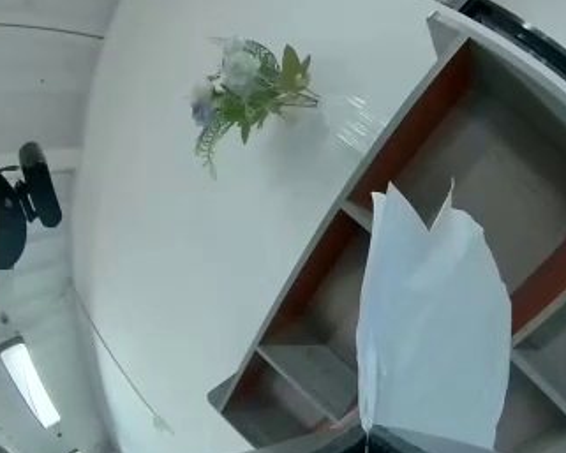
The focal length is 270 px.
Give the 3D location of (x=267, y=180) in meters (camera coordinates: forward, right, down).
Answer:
(0.590, -0.034, -0.095)

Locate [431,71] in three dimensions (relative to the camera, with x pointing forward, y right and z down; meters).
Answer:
(0.266, 0.150, -0.187)

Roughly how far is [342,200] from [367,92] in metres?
0.233

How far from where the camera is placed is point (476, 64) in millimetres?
273

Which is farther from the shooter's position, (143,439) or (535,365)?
(143,439)

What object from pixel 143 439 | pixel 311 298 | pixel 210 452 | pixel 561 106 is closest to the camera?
pixel 561 106

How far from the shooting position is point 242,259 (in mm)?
657

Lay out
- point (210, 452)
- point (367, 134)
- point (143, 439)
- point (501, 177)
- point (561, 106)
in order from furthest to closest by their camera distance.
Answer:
point (143, 439) > point (210, 452) > point (367, 134) > point (501, 177) > point (561, 106)

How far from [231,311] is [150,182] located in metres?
0.492

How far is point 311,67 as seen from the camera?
509 mm

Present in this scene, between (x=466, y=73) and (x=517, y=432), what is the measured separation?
0.636 m

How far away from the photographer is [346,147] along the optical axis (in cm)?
47.4

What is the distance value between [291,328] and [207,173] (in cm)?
43.3

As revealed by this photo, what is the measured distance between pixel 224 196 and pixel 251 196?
86 millimetres

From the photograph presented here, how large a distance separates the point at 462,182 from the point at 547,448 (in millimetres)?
514

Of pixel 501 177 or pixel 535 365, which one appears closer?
pixel 535 365

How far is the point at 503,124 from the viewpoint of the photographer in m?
0.310

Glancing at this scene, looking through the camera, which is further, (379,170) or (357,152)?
(357,152)

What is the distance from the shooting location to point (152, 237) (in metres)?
0.913

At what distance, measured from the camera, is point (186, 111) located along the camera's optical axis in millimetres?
749

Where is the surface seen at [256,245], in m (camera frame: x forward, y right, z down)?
(0.624, -0.060, 0.043)

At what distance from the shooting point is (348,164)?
47.4cm

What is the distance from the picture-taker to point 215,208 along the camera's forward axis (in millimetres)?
697
